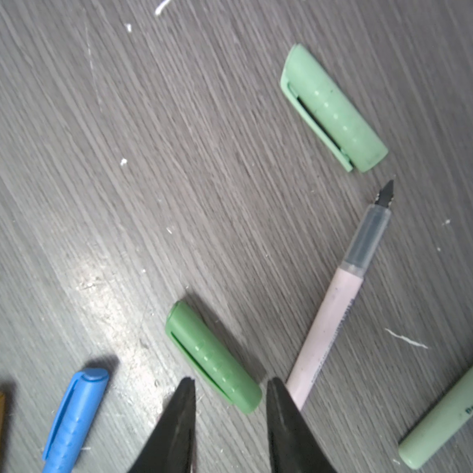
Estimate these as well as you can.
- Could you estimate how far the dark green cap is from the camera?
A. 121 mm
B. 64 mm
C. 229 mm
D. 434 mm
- A.
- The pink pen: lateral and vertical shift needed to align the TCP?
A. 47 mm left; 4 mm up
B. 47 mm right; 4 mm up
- B.
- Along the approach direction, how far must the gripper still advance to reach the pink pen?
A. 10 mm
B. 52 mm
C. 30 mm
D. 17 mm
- C.
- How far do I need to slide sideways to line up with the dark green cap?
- 7 mm left
